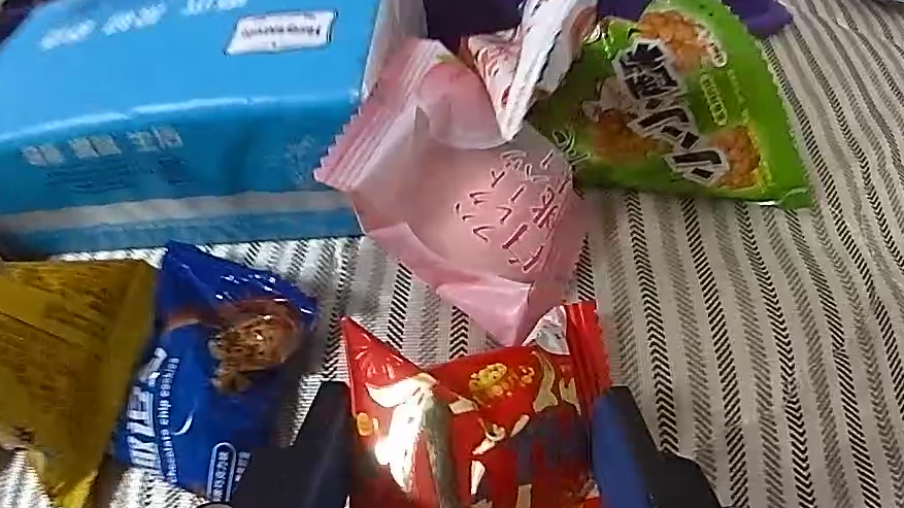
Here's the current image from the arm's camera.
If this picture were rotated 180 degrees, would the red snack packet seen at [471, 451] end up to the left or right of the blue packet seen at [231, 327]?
left
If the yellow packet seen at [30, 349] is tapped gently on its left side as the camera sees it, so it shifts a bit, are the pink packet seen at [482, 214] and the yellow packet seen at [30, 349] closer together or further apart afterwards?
closer together
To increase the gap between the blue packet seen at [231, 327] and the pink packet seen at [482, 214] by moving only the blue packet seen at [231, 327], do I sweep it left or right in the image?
left
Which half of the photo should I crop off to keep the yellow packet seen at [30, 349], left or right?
right
